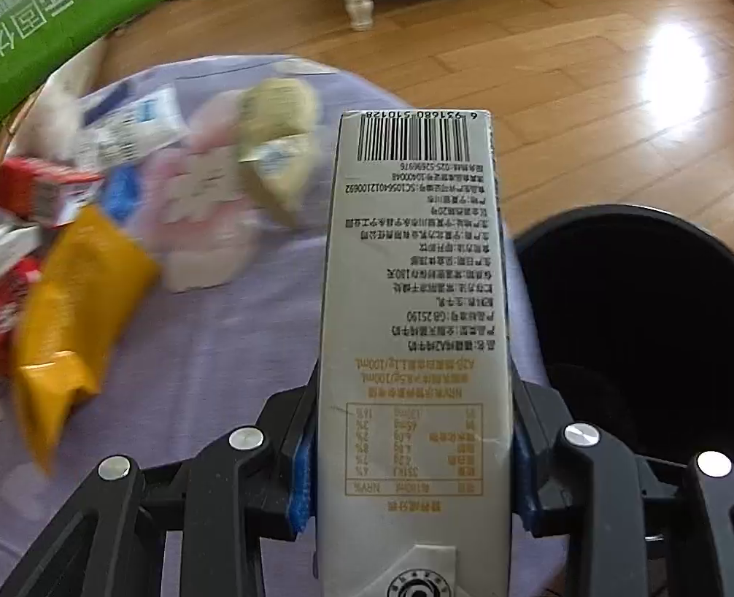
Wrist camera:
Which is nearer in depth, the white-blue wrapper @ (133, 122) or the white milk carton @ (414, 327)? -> the white milk carton
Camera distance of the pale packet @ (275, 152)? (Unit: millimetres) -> 220 mm
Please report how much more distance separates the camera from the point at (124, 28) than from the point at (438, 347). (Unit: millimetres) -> 1811 mm
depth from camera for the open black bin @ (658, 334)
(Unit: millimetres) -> 363 mm
